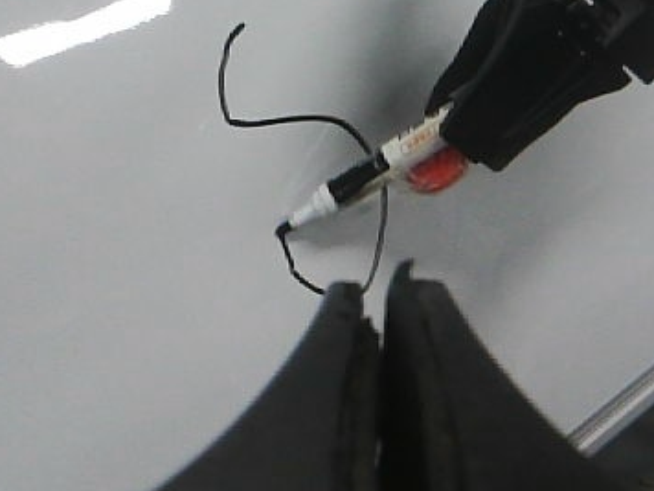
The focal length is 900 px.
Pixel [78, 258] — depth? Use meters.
0.356 meters.
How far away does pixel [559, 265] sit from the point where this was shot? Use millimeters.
465 millimeters.
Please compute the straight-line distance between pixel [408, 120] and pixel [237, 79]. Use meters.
Best guess: 0.086 meters.
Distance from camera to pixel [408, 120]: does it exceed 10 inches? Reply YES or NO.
YES
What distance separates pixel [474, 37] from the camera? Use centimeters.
Pixel [474, 37] sits about 35.4 centimeters away.
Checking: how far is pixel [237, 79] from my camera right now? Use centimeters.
I'd say 37.8 centimeters.
